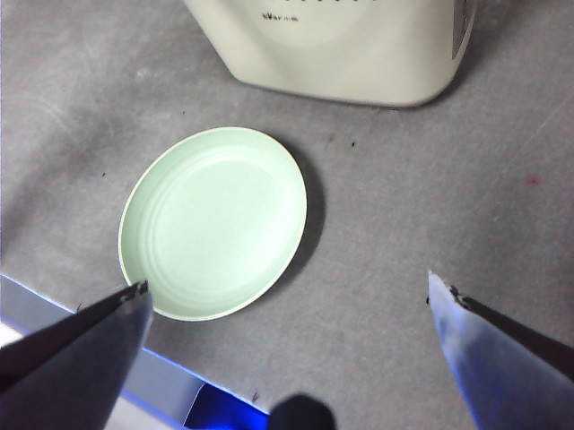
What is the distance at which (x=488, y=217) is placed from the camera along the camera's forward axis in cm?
33.4

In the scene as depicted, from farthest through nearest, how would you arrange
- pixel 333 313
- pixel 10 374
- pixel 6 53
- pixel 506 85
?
pixel 6 53
pixel 506 85
pixel 333 313
pixel 10 374

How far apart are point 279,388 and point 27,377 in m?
0.285

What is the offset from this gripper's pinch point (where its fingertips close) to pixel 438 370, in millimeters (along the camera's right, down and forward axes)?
(108, 92, 172)

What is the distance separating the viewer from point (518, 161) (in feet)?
1.127

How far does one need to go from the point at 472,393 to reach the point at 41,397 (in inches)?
4.03

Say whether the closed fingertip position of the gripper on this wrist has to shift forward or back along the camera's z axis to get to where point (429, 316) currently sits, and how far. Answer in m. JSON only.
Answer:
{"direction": "forward", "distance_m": 0.187}

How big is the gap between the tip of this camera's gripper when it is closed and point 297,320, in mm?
225

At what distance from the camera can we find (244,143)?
40.8 cm

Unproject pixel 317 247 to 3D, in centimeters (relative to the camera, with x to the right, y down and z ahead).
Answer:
(2.2, 3.1, 36.7)

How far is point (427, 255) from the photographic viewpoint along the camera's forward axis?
0.337 meters

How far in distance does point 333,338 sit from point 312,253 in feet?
0.246

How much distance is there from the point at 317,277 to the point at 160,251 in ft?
0.548

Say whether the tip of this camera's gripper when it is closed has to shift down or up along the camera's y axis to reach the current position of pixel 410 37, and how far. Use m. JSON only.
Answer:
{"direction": "up", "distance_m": 0.156}

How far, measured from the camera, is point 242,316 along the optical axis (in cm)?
36.4

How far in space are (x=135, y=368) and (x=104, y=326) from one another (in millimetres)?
331

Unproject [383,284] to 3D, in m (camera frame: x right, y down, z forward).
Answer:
(0.075, 0.059, 0.339)

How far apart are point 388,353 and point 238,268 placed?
15.0cm

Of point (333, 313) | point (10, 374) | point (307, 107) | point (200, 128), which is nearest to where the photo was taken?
point (10, 374)

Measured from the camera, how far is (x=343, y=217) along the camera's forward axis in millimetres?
371

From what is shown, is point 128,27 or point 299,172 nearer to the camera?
point 299,172

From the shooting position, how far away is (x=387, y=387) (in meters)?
0.311

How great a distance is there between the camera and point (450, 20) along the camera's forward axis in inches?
11.82

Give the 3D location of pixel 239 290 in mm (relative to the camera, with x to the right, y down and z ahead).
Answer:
(-49, 69, 362)

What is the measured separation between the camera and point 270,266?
0.362 metres

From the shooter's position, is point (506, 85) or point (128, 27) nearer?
point (506, 85)

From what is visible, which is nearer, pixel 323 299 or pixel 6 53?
pixel 323 299
